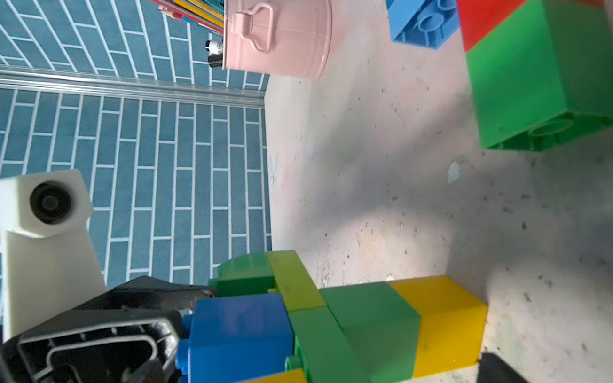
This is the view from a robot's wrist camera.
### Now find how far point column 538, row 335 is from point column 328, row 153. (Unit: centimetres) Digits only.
27.2

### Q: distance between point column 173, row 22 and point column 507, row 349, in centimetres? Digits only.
74.3

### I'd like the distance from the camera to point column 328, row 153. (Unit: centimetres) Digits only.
37.4

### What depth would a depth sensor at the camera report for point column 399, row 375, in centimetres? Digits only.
14.6

